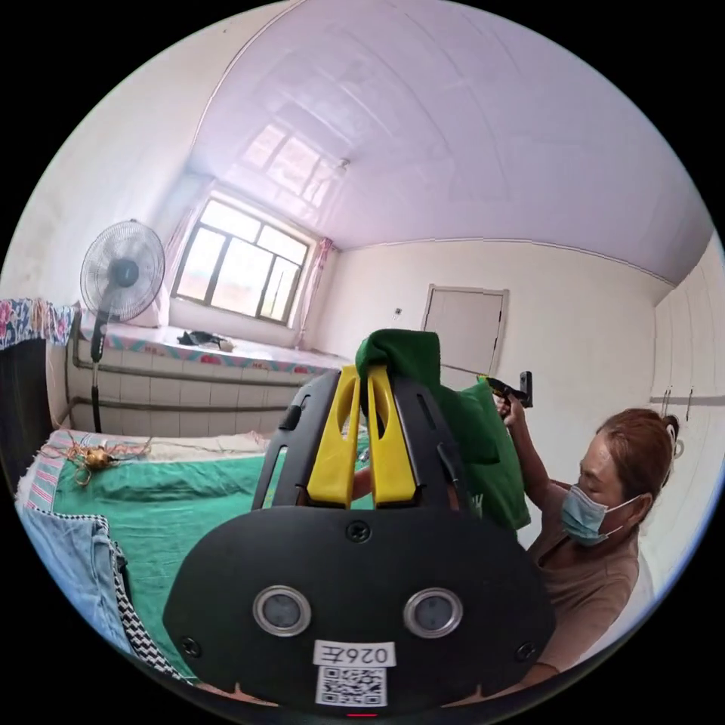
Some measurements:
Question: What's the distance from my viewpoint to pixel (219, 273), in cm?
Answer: roughly 309.5 centimeters

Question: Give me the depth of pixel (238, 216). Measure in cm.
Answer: roughly 296.4 centimeters

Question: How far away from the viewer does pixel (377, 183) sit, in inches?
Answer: roughly 91.1 inches

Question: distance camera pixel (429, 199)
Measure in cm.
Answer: roughly 239.8 centimeters

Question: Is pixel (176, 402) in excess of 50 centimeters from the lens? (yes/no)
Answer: yes

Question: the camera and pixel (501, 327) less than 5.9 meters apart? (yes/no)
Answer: yes

